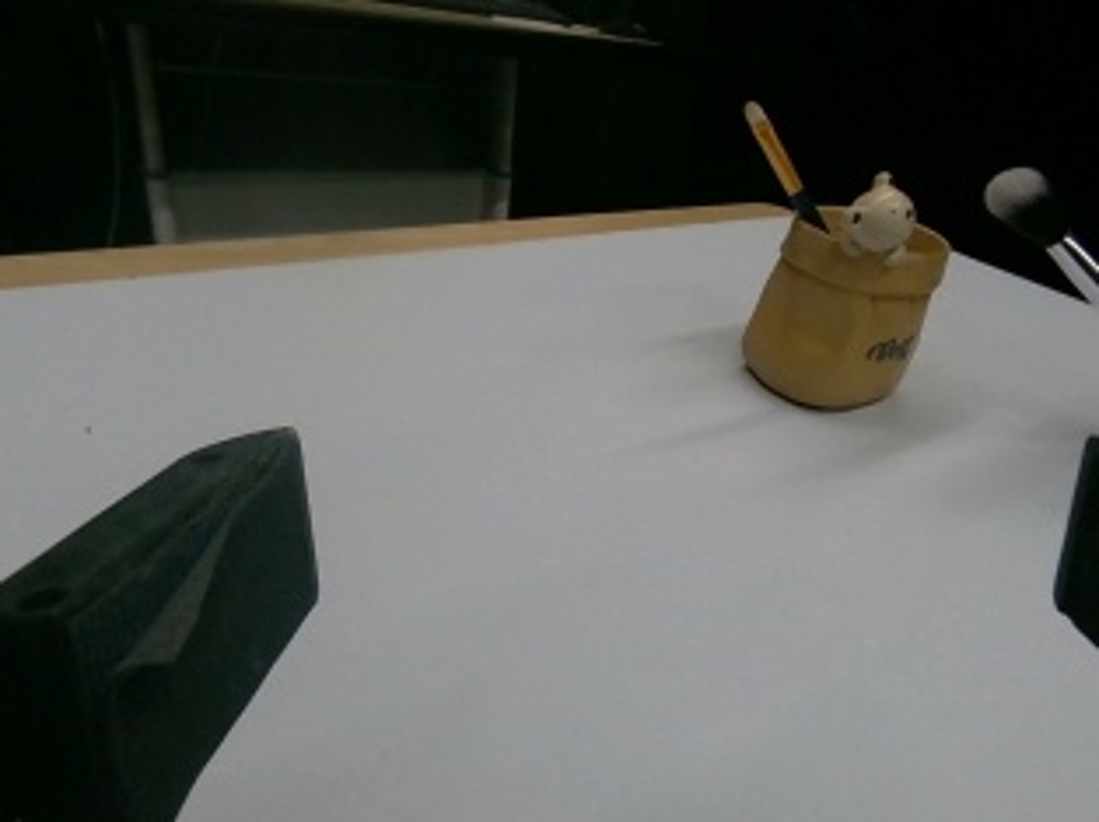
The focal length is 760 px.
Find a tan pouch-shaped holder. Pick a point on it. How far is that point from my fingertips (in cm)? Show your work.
Where the fingertips would meet: at (675, 471), depth ≈ 11.4 cm
Tan pouch-shaped holder: at (834, 330), depth ≈ 33.5 cm
Forward = object depth - fingertip depth = 33.5 - 11.4 = 22.1 cm
Right of the fingertips ≈ 8.9 cm
Down from the fingertips ≈ -4.7 cm
Straight-line distance = √(forward² + right² + down²) = √(22.1² + 8.9² + (-4.7)²) = 24.3 cm
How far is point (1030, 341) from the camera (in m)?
0.48
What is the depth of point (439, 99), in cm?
168.7
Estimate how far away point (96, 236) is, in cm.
147.7
